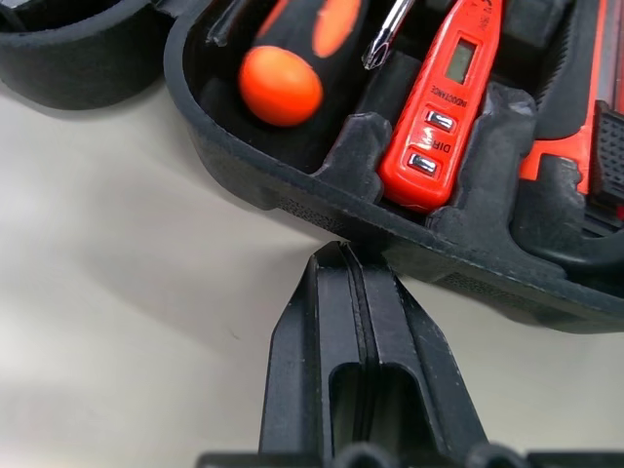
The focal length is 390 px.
The spot at pixel (x=181, y=374) has a depth from the camera of 90 millimeters.
The picture puts the spot at pixel (x=19, y=396) at a depth of 84 millimeters.
Looking through the camera, the spot at pixel (x=547, y=130) is about 101 millimeters away.
By my estimate, the spot at pixel (x=119, y=241) is 98 millimeters from the camera.
The distance between the lens and the spot at pixel (x=88, y=323) is 91 millimeters.
The distance from the camera to the spot at pixel (x=234, y=99) comes out to 102 millimeters.
By my estimate, the spot at pixel (x=258, y=203) is 100 millimeters from the camera.
The direct distance between the spot at pixel (x=181, y=374) and the spot at pixel (x=258, y=203) works out to 45 millimeters.
